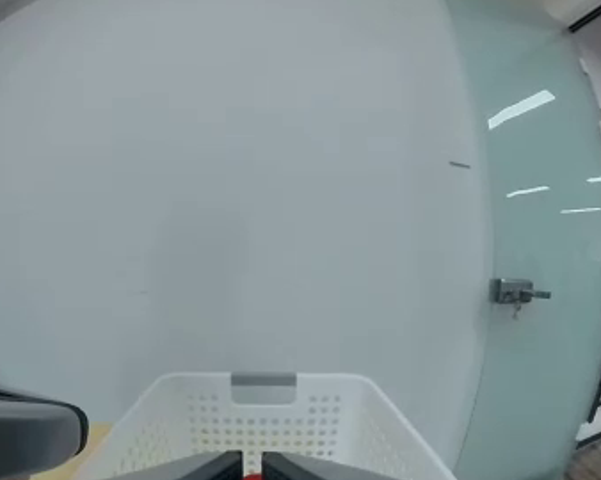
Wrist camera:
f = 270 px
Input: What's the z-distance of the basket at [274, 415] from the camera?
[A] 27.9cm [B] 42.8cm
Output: A
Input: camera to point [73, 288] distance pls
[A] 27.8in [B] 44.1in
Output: A
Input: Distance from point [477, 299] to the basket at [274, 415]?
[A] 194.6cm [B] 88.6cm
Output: B
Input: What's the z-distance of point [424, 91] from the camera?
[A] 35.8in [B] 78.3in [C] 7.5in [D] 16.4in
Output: A
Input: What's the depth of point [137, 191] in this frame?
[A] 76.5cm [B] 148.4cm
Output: A
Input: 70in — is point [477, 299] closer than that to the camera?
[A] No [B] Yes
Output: B
